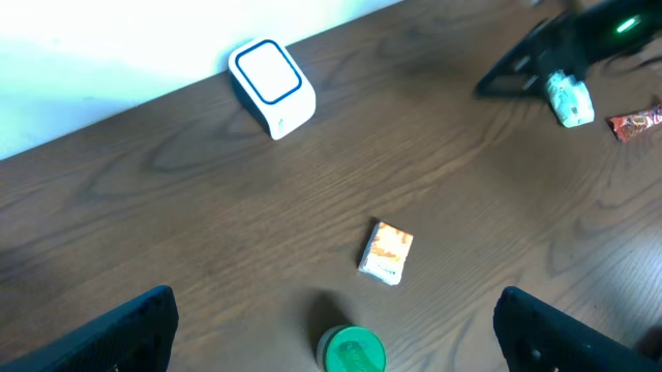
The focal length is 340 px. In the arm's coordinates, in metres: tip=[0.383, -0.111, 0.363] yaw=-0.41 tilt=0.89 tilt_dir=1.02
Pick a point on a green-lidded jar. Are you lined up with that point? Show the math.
Green-lidded jar: pixel (350, 347)
Going straight down, the gripper lands at: (284, 328)
Error right in the picture ~ 0.068 m
Error up in the picture ~ -0.021 m
Picture right, in the arm's axes = (cos(yaw), sin(yaw)) = (cos(-0.41), sin(-0.41)) = (0.917, -0.399)
Picture up, in the arm's axes = (-sin(yaw), cos(yaw)) = (0.399, 0.917)
Move = error right * picture right + error up * picture up = 0.068 * (0.917, -0.399) + (-0.021) * (0.399, 0.917) = (0.054, -0.046) m
Goal = tip + move = (0.383, -0.111) + (0.054, -0.046) = (0.437, -0.157) m
Length of the move = sqrt(0.054**2 + (-0.046)**2) = 0.071 m
Lined up (within 0.02 m)? 0.071 >= 0.02, so no
